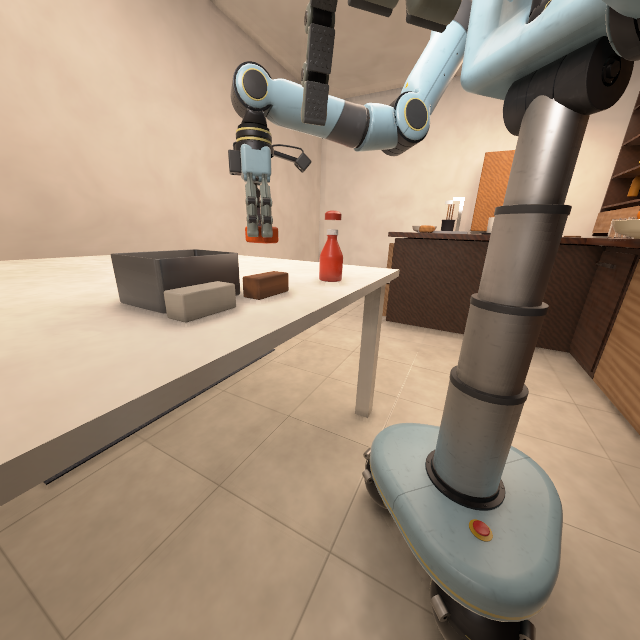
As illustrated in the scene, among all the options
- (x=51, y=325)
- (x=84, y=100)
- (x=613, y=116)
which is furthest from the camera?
(x=613, y=116)

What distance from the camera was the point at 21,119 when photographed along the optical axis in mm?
1435

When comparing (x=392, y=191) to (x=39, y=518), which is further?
(x=392, y=191)

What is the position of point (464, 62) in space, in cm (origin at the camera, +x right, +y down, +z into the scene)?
(28.9, -51.5, 54.3)

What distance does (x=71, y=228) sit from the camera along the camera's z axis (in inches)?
66.55

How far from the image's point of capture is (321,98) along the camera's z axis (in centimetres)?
21.2

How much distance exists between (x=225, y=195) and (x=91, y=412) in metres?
2.873

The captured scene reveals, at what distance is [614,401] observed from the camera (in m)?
1.519

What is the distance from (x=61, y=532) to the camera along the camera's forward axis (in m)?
0.824

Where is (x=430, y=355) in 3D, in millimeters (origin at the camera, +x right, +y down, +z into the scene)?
(859, 276, 2109)

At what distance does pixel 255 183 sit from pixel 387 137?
28.4 centimetres

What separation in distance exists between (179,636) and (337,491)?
0.538 metres

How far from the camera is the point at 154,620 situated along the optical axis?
0.647m

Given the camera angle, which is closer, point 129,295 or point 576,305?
point 129,295

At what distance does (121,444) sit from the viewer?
116.1cm

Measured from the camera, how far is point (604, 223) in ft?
8.681

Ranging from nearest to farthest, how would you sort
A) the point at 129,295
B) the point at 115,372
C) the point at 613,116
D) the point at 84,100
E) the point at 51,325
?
the point at 115,372 < the point at 51,325 < the point at 129,295 < the point at 84,100 < the point at 613,116

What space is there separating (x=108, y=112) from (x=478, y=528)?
275.0cm

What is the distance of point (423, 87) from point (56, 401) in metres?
0.769

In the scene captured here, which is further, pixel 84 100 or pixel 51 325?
pixel 84 100

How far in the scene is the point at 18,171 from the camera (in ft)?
4.779

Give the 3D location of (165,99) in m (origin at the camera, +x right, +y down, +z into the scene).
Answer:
(-1.164, -1.662, 2.043)

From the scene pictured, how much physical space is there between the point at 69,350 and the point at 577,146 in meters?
0.842
